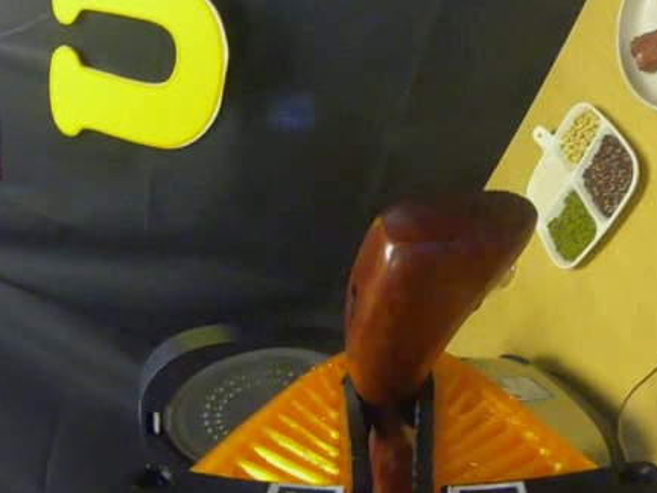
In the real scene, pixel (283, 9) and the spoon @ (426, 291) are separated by sixty centimetres, point to point.
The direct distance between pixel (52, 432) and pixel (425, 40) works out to one hundred eight centimetres.
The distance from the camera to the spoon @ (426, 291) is nine centimetres.
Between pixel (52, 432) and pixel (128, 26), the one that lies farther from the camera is pixel (52, 432).
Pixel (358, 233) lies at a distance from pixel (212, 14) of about forty-six centimetres.
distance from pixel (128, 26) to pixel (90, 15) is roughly seven centimetres
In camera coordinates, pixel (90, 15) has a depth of fifty-eight centimetres.
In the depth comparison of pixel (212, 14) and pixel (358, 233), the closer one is pixel (212, 14).
